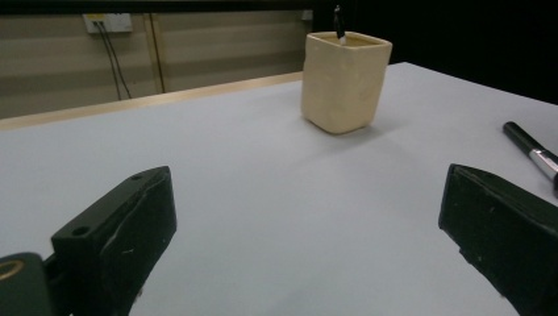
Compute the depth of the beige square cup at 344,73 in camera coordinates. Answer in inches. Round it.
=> 12
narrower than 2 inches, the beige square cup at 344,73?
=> No
